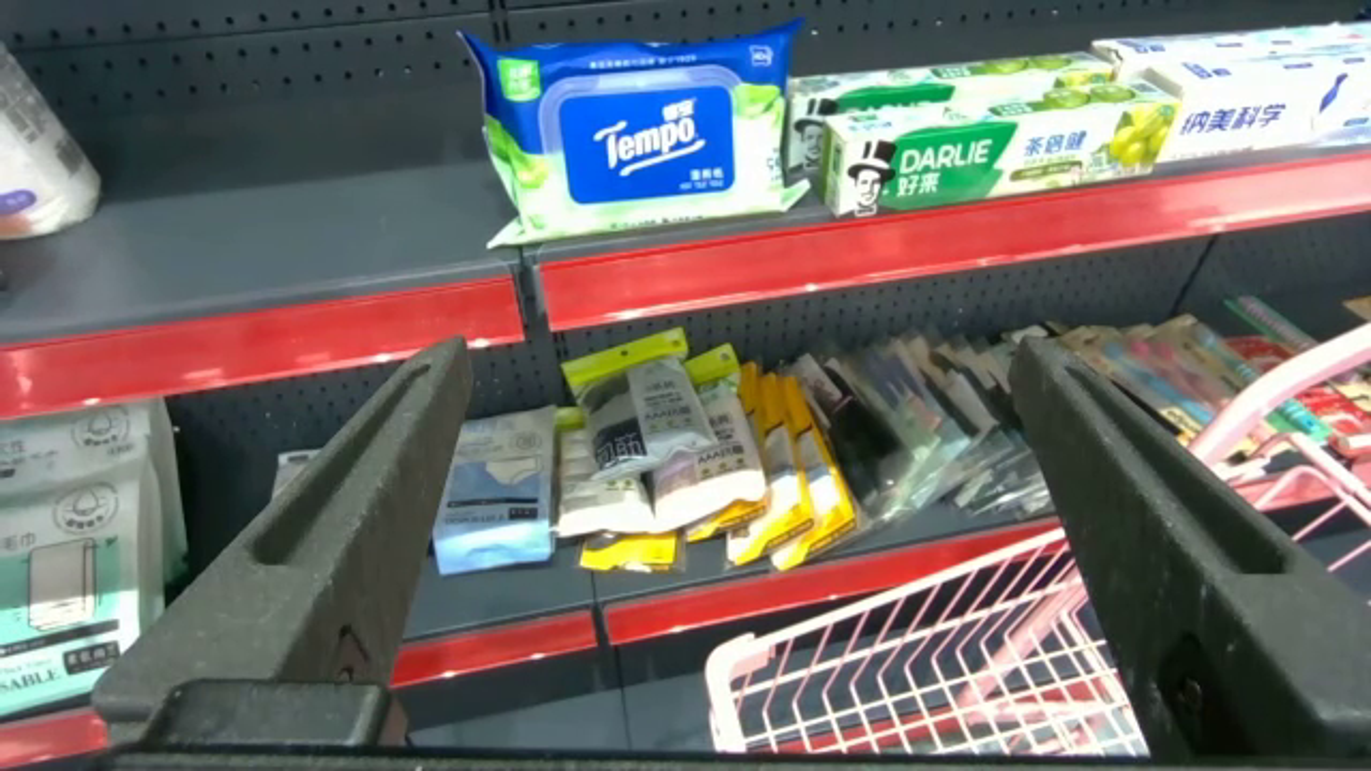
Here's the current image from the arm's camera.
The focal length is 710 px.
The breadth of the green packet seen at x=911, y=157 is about 5.4 cm.
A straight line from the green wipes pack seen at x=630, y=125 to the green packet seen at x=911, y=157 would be 16.3 cm long.
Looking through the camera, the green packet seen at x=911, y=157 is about 41.0 cm away.
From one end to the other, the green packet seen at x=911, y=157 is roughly 22.4 cm.
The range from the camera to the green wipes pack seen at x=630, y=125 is 38.8 cm.
